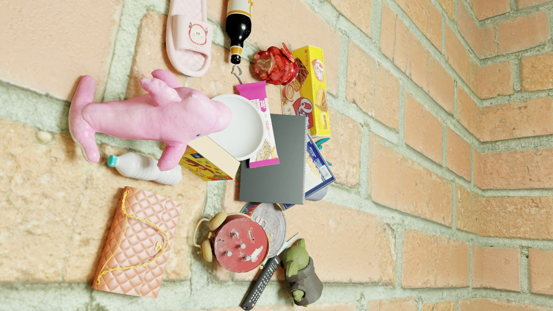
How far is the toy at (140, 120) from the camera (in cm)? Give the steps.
Edges: (70, 108), (227, 126)
Actual size across the line of sight ≈ 26.0 cm
Size in the image = sqrt((227 - 70)^2 + (126 - 108)^2) = 158 px
Focal length ≈ 400 px
Depth = focal length * actual size / size in the image = 400 * 26.0 / 158 = 65.8 cm
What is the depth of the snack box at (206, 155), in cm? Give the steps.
Edges: (187, 145), (234, 177)
Actual size across the line of sight ≈ 11.3 cm
Size in the image = sqrt((234 - 187)^2 + (177 - 145)^2) = 57 px
Depth = focal length * actual size / size in the image = 400 * 11.3 / 57 = 79.3 cm
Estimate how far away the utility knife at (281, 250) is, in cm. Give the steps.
Edges: (261, 266), (299, 232)
Actual size across the line of sight ≈ 12.9 cm
Size in the image = sqrt((299 - 261)^2 + (266 - 232)^2) = 51 px
Depth = focal length * actual size / size in the image = 400 * 12.9 / 51 = 101.2 cm
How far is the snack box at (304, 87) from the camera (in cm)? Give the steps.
Edges: (304, 46), (312, 137)
Actual size across the line of sight ≈ 23.8 cm
Size in the image = sqrt((312 - 304)^2 + (137 - 46)^2) = 91 px
Depth = focal length * actual size / size in the image = 400 * 23.8 / 91 = 104.6 cm
